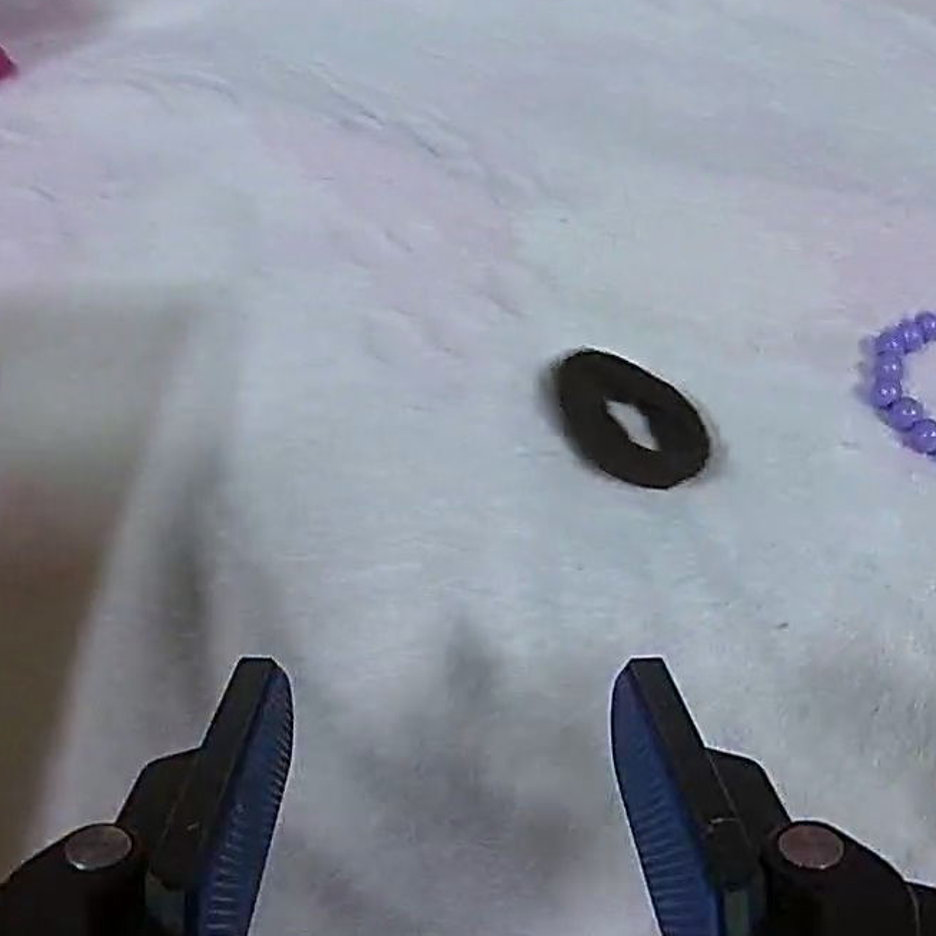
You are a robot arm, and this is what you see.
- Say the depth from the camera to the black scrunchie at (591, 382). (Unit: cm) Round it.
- Roughly 23 centimeters.
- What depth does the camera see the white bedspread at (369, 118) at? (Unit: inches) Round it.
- It's roughly 12 inches from the lens.
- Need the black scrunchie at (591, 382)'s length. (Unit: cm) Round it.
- I make the black scrunchie at (591, 382) about 5 centimeters.
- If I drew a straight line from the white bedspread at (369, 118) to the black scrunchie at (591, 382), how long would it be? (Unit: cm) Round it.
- I get 15 centimeters.
